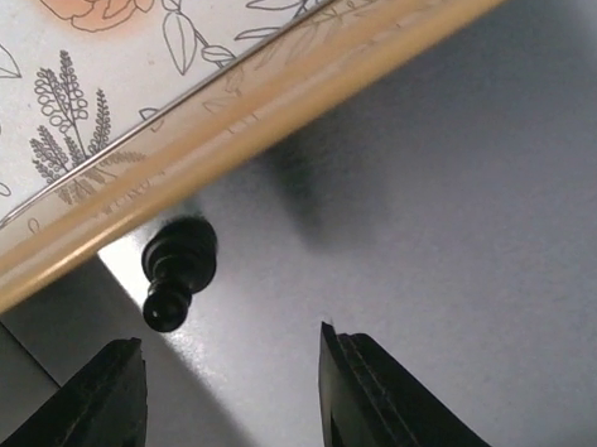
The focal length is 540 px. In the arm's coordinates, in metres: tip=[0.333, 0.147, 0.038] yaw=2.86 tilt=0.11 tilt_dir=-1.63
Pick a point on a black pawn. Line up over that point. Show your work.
Black pawn: pixel (183, 246)
Where the gripper would land: (247, 287)
Error right in the picture ≈ -0.012 m
Error up in the picture ≈ 0.014 m
Picture right, in the arm's axes = (cos(yaw), sin(yaw)) = (cos(2.86), sin(2.86)) = (-0.961, 0.278)
Picture up, in the arm's axes = (-sin(yaw), cos(yaw)) = (-0.278, -0.961)
Move = error right · picture right + error up · picture up = -0.012 · (-0.961, 0.278) + 0.014 · (-0.278, -0.961) = (0.008, -0.017) m
Target = tip + move = (0.333, 0.147) + (0.008, -0.017) = (0.341, 0.130) m
Length of the move = √(0.008² + (-0.017)²) = 0.019 m
Lined up before moving (within 0.02 m)? 0.019 < 0.02, so yes
